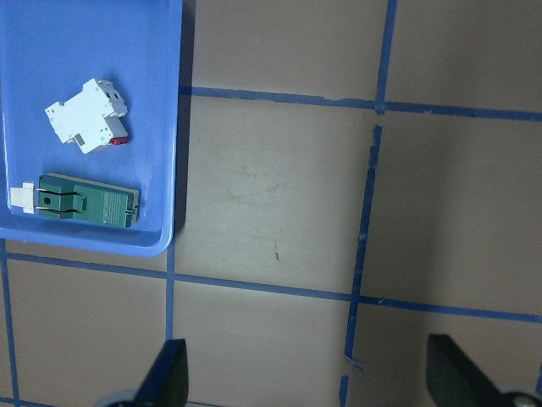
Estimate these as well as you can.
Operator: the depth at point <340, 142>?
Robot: 45.7 centimeters
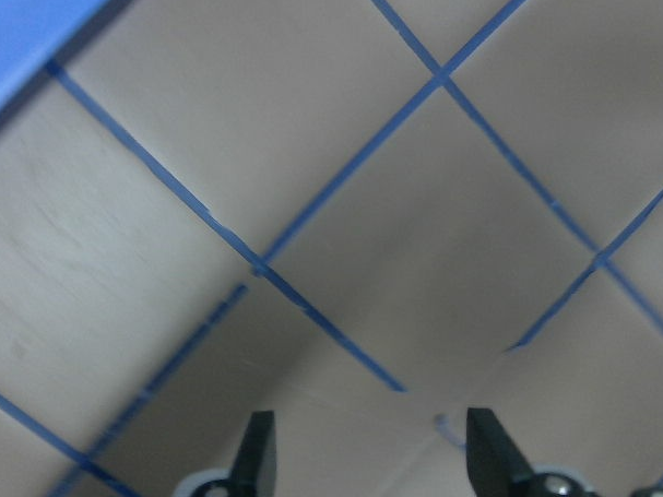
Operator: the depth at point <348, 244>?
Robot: 47.2 centimeters
